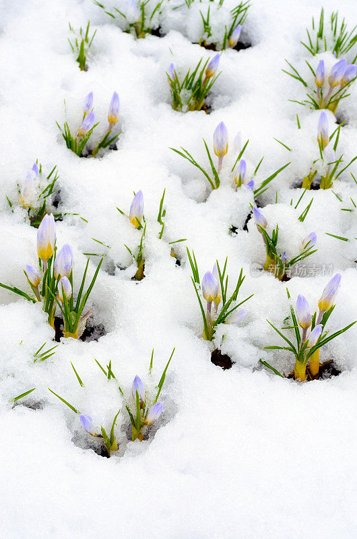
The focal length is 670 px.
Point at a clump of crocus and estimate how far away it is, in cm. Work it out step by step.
Position in the image: (310, 331)
Edges: (294, 377), (336, 273)
Apparent size = sqrt((336 - 294)**2 + (377 - 273)**2) = 112 px
True size ~ 9.2 cm
Distance from the camera = focal length * true size / apparent size = 670 * 9.2 / 112 = 55.0 cm
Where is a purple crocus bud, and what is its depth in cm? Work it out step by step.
Position in the image: (322, 130)
Edges: (322, 112), (323, 149)
Apparent size = sqrt((323 - 322)**2 + (149 - 112)**2) = 37 px
True size ~ 3.8 cm
Distance from the camera = focal length * true size / apparent size = 670 * 3.8 / 37 = 68.8 cm
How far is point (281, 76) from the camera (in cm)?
82.5
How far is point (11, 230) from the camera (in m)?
0.631
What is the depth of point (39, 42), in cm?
82.4
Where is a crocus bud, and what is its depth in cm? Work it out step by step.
Position in the image: (46, 237)
Edges: (44, 259), (48, 215)
Apparent size = sqrt((48 - 44)**2 + (259 - 215)**2) = 44 px
True size ~ 3.6 cm
Distance from the camera = focal length * true size / apparent size = 670 * 3.6 / 44 = 54.8 cm
